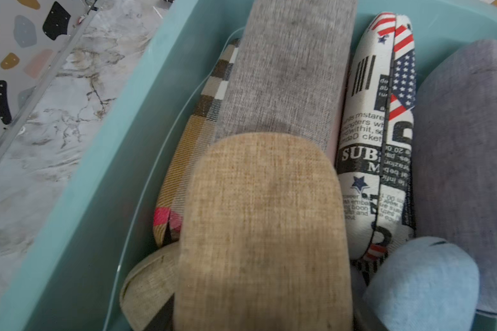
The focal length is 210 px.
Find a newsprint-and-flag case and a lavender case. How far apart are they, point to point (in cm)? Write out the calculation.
Newsprint-and-flag case: pixel (376, 138), depth ≈ 11.7 cm
Lavender case: pixel (482, 170), depth ≈ 10.8 cm
Difference across the image ≈ 5.1 cm
Depth difference = 11.7 - 10.8 = 0.9 cm
Straight-line distance = √(difference across the image² + depth difference²) = √(5.1² + 0.9²) = 5.2 cm
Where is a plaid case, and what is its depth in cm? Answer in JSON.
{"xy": [191, 138], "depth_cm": 13.2}
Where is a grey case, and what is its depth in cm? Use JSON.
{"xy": [290, 55], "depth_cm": 11.9}
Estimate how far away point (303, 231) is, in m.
0.072
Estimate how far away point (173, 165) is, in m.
0.126
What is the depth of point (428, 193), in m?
0.130
